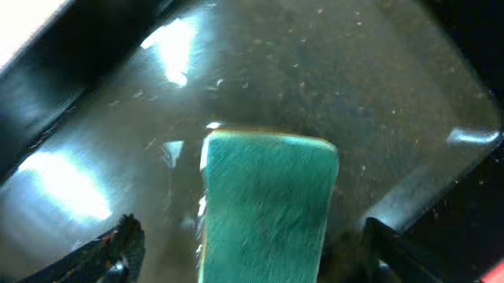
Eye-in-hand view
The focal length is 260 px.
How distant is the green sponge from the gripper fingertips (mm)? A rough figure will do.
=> 15 mm in a straight line.
